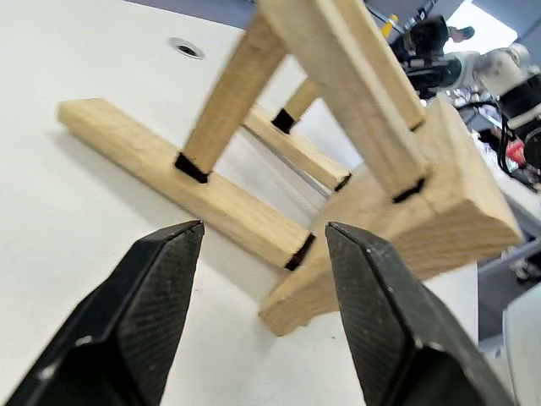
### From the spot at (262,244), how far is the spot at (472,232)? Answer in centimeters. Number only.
13.7

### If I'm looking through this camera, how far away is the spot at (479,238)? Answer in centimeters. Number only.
10.4

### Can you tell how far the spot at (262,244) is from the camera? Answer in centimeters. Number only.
20.8

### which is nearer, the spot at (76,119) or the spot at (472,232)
spot at (472,232)

